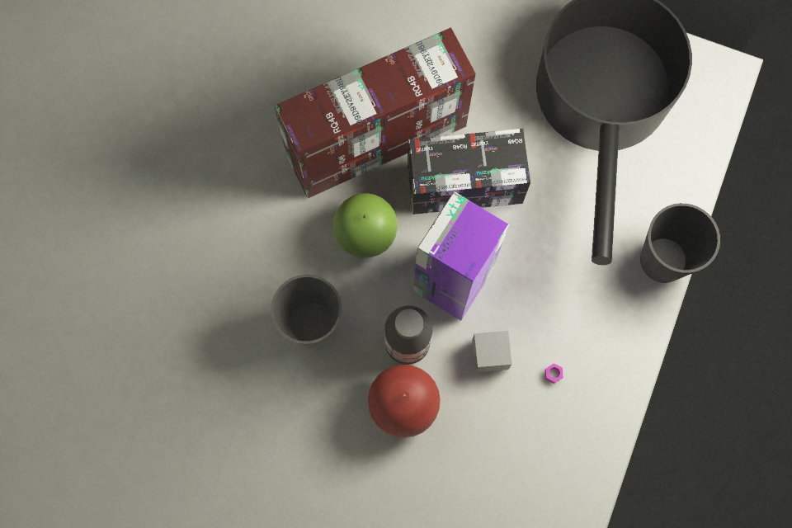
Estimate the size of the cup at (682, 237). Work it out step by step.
Actual size: about 9.0 cm
Opposite edges: (640, 256), (716, 224)
Size in the image = sqrt((716 - 640)^2 + (256 - 224)^2) = 82 px
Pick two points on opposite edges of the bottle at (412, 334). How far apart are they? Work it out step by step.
Actual size: about 5.1 cm
Opposite edges: (384, 334), (431, 334)
Size in the image = 431 - 384 = 47 px
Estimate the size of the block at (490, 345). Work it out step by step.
Actual size: about 4.3 cm
Opposite edges: (489, 332), (493, 370)
Size in the image = sqrt((493 - 489)^2 + (370 - 332)^2) = 38 px
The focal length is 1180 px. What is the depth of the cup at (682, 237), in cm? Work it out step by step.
Depth = focal length * actual size / size in the image = 1180 * 9.0 / 82 = 129.5 cm
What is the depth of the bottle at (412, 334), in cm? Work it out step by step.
Depth = focal length * actual size / size in the image = 1180 * 5.1 / 47 = 128.0 cm
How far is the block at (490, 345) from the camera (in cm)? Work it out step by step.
Depth = focal length * actual size / size in the image = 1180 * 4.3 / 38 = 133.5 cm
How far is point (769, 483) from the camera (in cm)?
200.8
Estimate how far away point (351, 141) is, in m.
1.287
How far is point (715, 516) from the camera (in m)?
1.994
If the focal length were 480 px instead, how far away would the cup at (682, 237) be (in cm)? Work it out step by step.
Depth = focal length * actual size / size in the image = 480 * 9.0 / 82 = 52.7 cm
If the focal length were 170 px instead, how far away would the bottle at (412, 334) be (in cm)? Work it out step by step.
Depth = focal length * actual size / size in the image = 170 * 5.1 / 47 = 18.4 cm
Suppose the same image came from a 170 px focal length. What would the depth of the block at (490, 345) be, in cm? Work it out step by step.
Depth = focal length * actual size / size in the image = 170 * 4.3 / 38 = 19.2 cm
